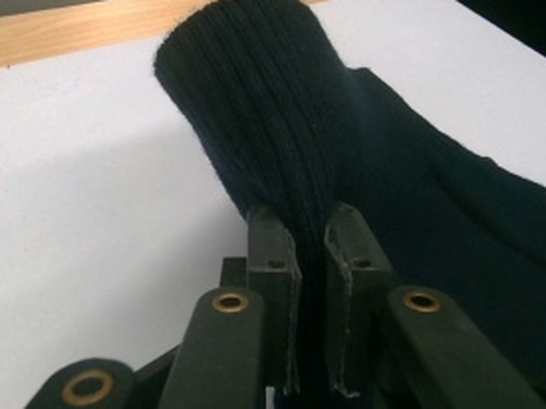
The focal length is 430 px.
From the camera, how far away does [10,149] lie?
0.699 feet

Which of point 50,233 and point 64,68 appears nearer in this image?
point 50,233

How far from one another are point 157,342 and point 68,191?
0.09 meters

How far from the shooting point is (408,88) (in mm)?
314

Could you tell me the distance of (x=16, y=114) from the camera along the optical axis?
0.23m

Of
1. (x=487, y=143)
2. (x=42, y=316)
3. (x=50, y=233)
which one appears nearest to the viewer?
(x=42, y=316)

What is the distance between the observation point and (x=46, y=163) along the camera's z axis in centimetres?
21.2

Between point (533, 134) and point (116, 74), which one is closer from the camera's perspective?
point (116, 74)

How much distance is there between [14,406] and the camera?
142mm

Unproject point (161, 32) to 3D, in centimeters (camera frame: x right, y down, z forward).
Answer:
(-8.8, -13.6, 33.8)

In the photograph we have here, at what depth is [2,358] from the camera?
0.15 metres

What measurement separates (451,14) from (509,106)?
0.448 ft

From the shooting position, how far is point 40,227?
0.19 meters

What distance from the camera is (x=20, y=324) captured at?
6.28 inches

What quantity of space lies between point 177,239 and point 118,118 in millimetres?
91

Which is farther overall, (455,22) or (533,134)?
(455,22)

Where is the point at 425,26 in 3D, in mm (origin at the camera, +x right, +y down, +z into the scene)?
(134, -156, 384)

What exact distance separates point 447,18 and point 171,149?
307 mm

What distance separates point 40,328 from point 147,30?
0.26 m

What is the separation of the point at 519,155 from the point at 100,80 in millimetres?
271

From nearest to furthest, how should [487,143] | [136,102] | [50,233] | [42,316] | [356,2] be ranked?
[42,316], [50,233], [136,102], [487,143], [356,2]

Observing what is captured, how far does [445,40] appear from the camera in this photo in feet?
1.22

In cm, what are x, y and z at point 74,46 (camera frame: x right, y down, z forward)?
(-14.5, -11.5, 30.7)
